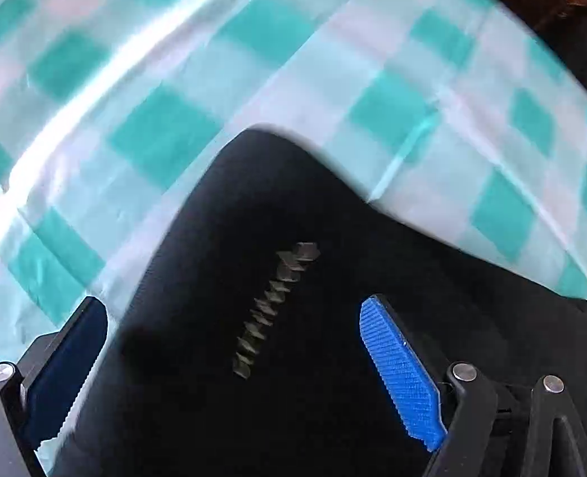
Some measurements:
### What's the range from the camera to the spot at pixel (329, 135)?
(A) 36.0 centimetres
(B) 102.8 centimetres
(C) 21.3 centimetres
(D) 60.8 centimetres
(C)

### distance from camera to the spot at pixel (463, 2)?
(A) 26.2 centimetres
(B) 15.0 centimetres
(A)

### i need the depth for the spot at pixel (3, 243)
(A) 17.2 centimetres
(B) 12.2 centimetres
(A)

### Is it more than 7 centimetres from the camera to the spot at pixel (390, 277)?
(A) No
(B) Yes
(B)

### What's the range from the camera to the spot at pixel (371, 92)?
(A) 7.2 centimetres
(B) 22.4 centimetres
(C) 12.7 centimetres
(B)

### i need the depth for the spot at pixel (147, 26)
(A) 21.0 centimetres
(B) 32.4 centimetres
(A)

